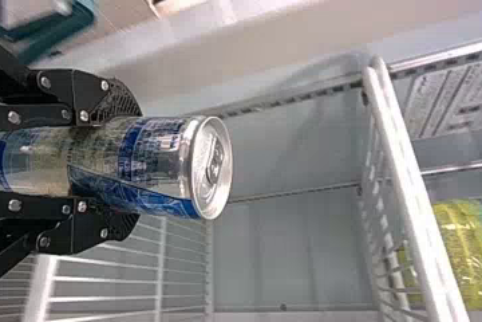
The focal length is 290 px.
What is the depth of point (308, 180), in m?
0.467
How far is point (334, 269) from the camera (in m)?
0.484
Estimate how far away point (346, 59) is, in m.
0.227
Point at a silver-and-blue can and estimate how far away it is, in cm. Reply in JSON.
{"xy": [151, 164], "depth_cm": 14.0}
